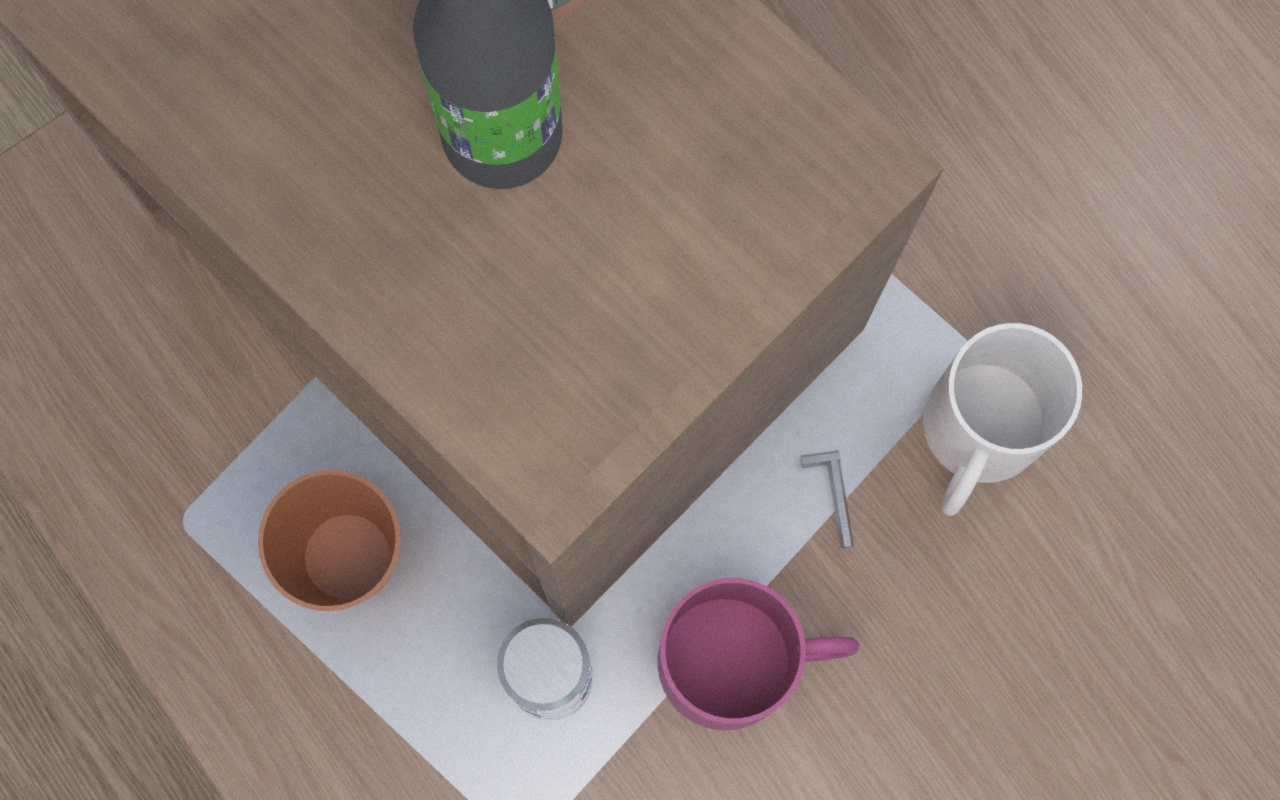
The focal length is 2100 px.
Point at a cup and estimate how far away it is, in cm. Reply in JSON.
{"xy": [329, 540], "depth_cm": 134.2}
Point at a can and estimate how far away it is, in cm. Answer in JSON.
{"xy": [545, 668], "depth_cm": 119.8}
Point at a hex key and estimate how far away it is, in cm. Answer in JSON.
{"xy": [836, 490], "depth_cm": 134.7}
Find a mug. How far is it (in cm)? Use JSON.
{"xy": [736, 653], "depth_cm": 133.0}
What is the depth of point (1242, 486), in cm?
135.8
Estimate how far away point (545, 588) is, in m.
1.191
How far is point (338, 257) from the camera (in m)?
1.019
